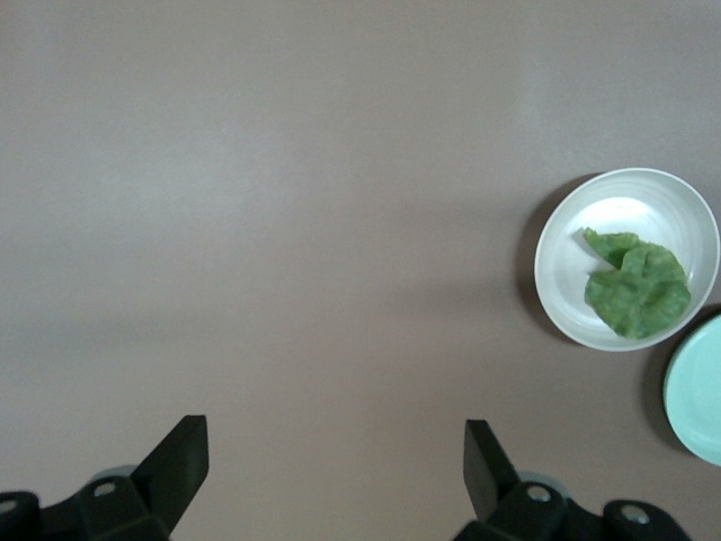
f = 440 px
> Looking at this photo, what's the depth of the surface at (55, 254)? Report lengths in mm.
It's roughly 488 mm from the lens.
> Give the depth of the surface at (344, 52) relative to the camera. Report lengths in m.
It's 0.451 m away.
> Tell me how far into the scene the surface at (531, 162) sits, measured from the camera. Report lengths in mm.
Its depth is about 470 mm.
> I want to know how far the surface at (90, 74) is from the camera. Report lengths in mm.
454 mm.
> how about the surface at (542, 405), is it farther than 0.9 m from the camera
nope
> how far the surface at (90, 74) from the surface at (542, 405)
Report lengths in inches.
Looks like 24.6 in.
